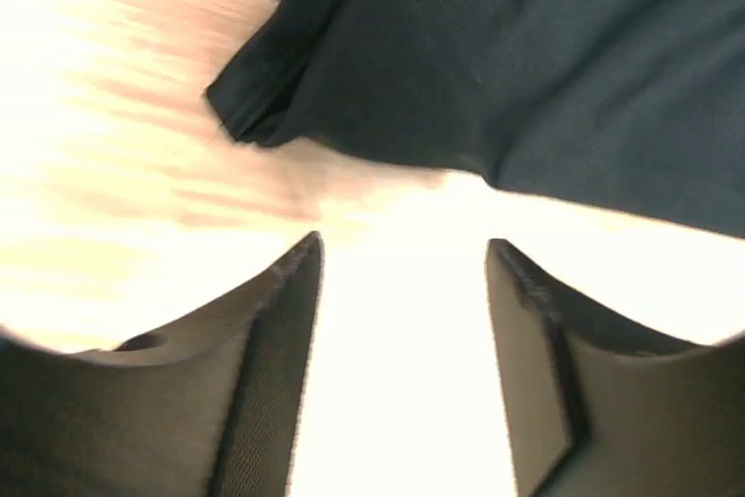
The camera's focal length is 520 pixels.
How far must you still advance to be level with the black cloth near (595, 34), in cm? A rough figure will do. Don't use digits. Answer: Five centimetres.
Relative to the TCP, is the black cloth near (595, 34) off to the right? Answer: Yep.
